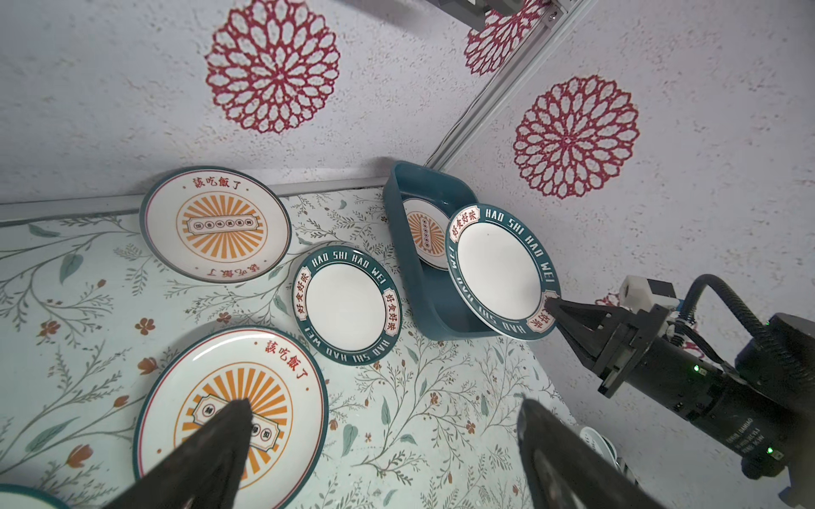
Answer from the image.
Q: Is the end effector offset to the left relative to the blue bin at (423, 291)? Reply YES or NO.
A: YES
Q: Does the green-rimmed plate at (498, 269) fall outside a 30 in radius around the gripper's fingertips? Reply YES or NO.
A: NO
